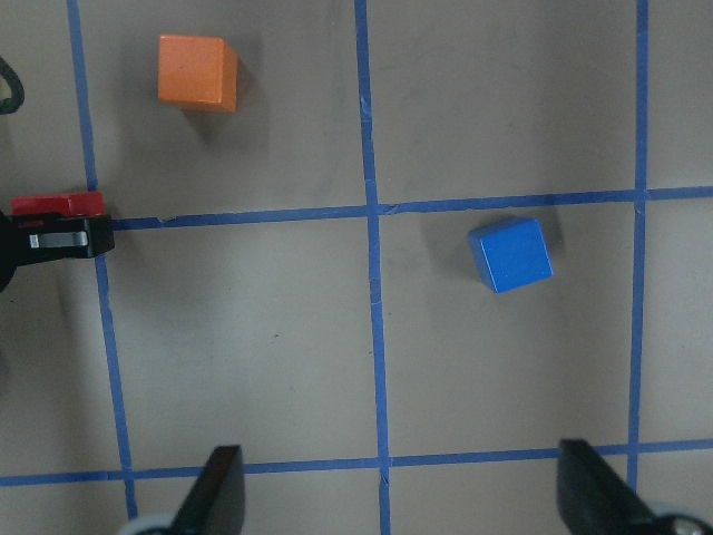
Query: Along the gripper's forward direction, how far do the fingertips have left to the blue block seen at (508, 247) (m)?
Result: about 0.259 meters
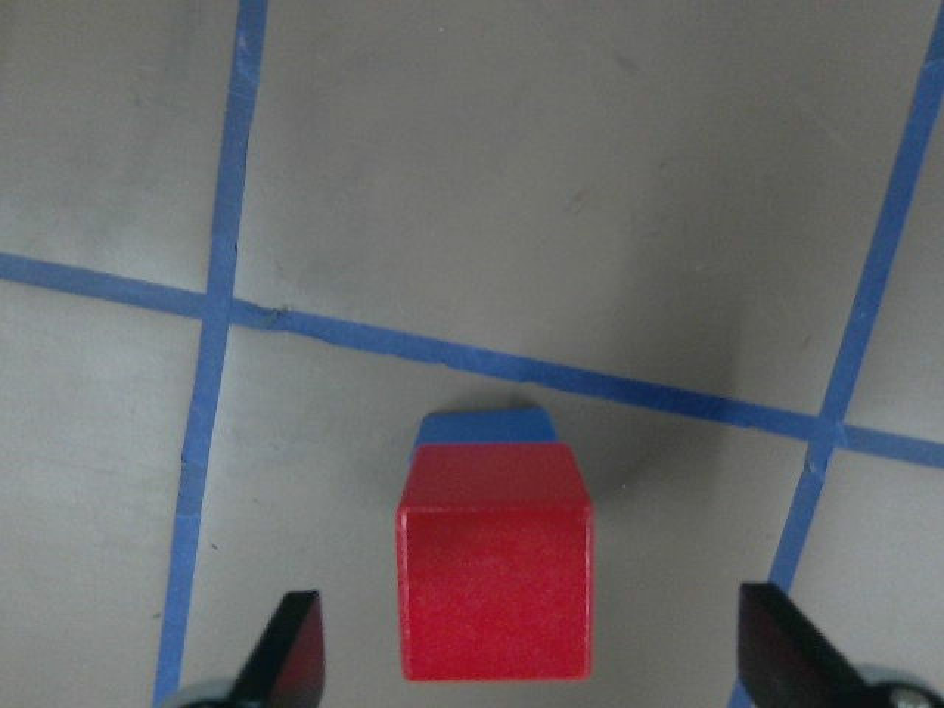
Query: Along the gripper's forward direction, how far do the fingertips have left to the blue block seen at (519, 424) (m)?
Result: about 0.086 meters
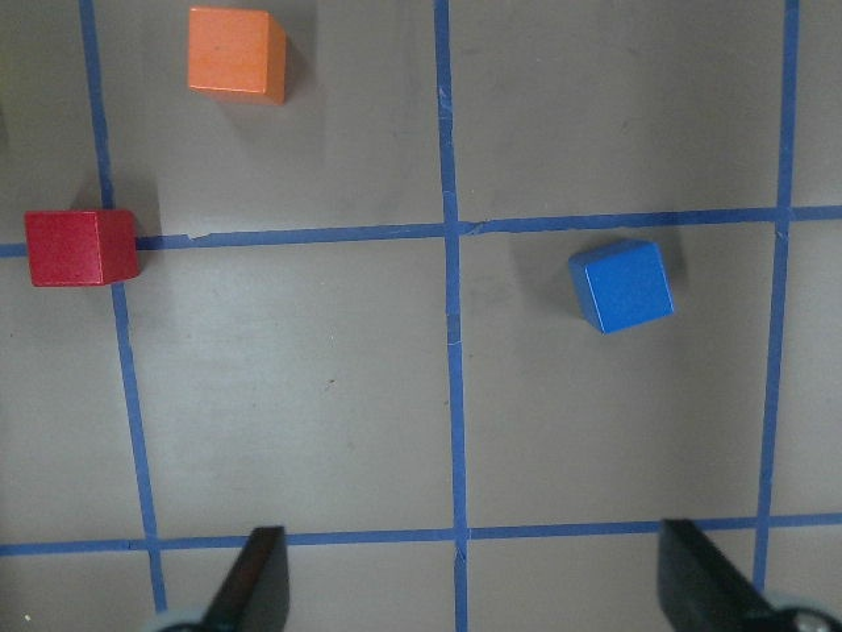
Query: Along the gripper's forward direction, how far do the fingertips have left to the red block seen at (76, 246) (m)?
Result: about 0.245 meters
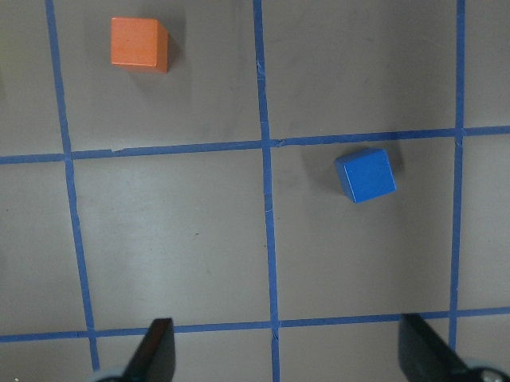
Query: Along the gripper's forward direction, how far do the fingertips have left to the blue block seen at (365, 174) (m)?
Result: about 0.257 meters
